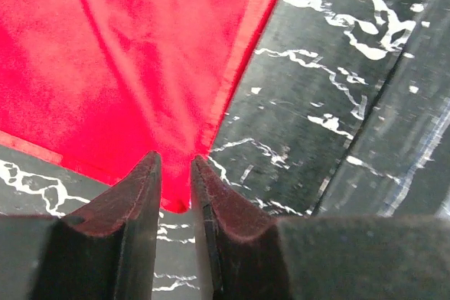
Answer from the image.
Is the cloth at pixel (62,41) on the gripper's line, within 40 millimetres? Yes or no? no
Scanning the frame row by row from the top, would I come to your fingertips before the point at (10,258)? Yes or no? yes
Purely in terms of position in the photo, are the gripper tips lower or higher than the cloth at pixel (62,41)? lower
